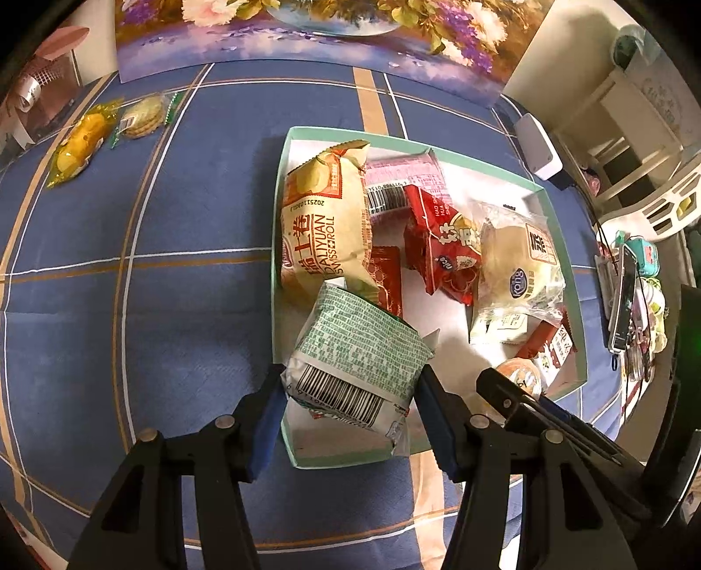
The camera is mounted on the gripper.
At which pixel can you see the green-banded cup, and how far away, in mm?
not in frame

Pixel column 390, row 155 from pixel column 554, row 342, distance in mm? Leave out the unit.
220

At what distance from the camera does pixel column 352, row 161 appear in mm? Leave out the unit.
144

